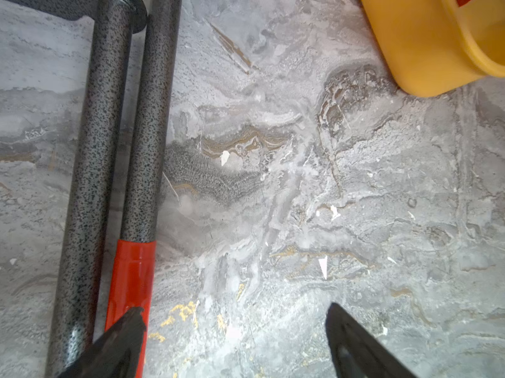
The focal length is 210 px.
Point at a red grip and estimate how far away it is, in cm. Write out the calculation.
Location: (135, 255)
Endpoints: (111, 283), (151, 288)
Size in the image = sqrt((151 - 111)**2 + (288 - 283)**2) = 40 px
Real size ~ 2.4 cm
Distance = focal length * real size / size in the image = 210 * 2.4 / 40 = 12.6 cm
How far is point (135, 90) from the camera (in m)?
0.17
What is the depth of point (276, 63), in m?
0.20
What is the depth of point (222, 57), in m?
0.19
